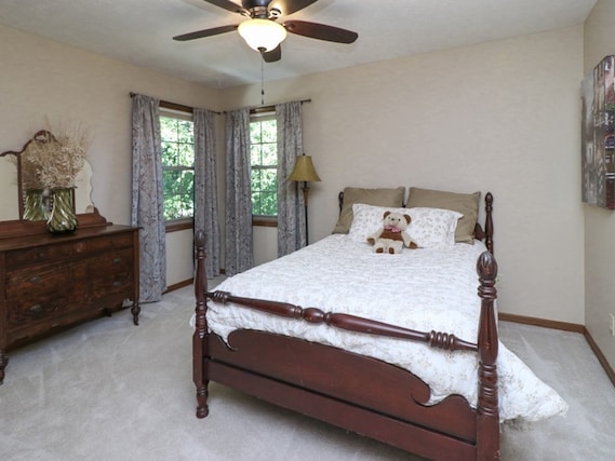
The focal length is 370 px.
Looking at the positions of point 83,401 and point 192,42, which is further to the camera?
point 192,42

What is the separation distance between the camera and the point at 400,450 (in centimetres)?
183

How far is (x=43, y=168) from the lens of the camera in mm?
2956

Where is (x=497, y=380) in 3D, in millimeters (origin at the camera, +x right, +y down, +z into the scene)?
(702, 556, 1405)

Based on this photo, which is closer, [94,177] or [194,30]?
[194,30]

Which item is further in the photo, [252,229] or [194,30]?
[252,229]

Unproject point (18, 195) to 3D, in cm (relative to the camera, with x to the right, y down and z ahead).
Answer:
(-234, -28, 293)

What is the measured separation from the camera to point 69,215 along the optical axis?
121 inches

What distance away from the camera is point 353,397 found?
1.65 m

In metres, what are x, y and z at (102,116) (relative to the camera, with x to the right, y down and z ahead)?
(-2.01, -1.12, 3.57)

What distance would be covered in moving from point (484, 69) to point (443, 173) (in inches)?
38.4

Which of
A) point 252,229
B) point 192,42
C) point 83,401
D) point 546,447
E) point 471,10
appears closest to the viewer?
point 546,447

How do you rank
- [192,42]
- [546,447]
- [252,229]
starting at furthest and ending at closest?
[252,229] > [192,42] > [546,447]

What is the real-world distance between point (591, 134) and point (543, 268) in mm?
1191

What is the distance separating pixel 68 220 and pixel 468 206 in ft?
11.3

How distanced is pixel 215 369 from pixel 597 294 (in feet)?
9.18

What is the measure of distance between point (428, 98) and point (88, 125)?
3.28 metres

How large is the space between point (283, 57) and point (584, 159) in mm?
2788

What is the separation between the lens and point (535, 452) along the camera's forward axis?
5.92 ft

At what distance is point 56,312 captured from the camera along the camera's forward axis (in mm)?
2780

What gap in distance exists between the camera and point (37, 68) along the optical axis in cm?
304

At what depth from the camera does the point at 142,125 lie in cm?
386

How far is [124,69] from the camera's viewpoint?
376 cm
